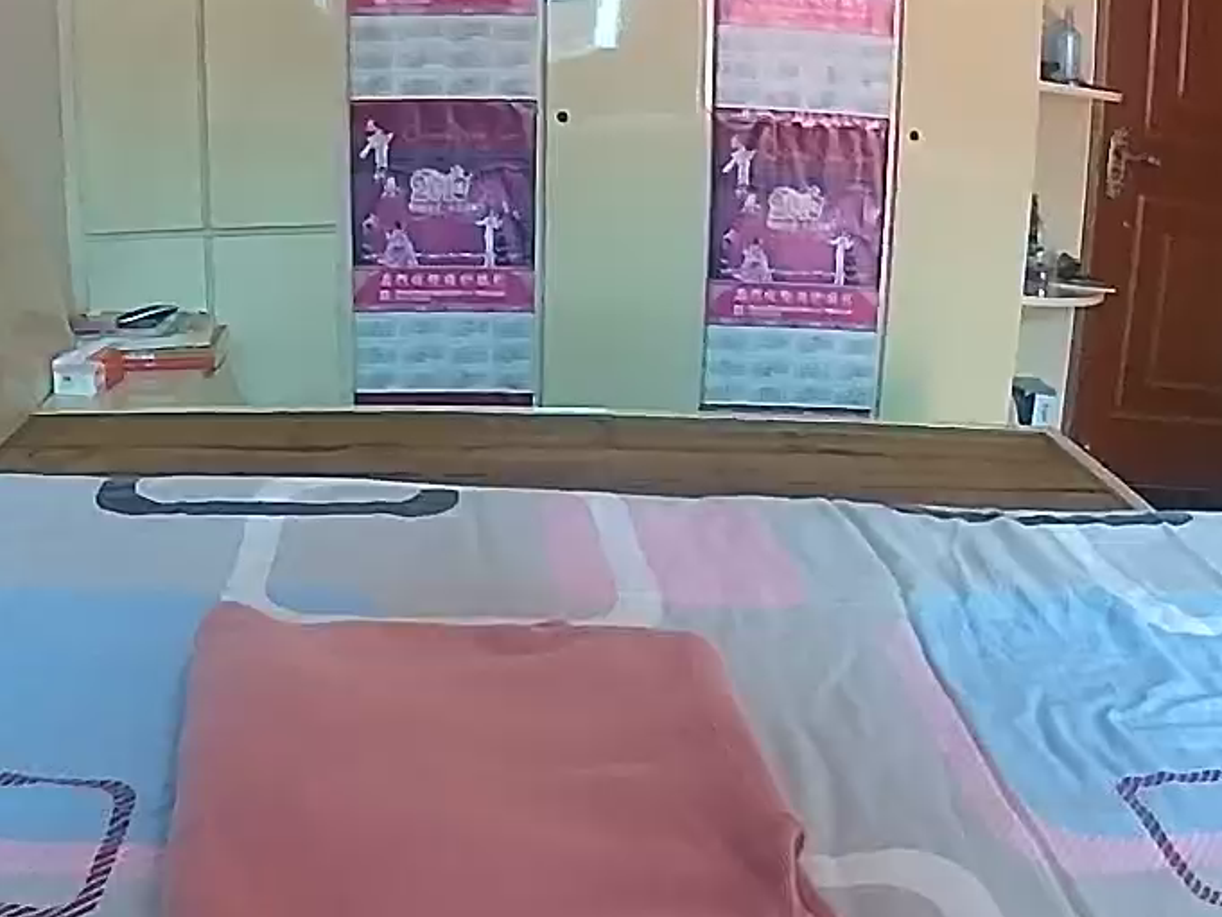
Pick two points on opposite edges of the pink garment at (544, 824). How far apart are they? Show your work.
Physical size ≈ 20.4 cm
Opposite edges: (173, 803), (802, 840)
Size in pixels = sqrt((802 - 173)^2 + (840 - 803)^2) = 630 px
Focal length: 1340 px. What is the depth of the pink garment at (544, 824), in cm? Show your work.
Depth = focal length * physical size / size in pixels = 1340 * 20.4 / 630 = 43.4 cm
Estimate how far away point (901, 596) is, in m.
0.618
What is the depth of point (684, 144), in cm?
266.9
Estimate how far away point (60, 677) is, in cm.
53.3
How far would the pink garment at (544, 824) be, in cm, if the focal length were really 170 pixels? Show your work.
Depth = focal length * physical size / size in pixels = 170 * 20.4 / 630 = 5.5 cm
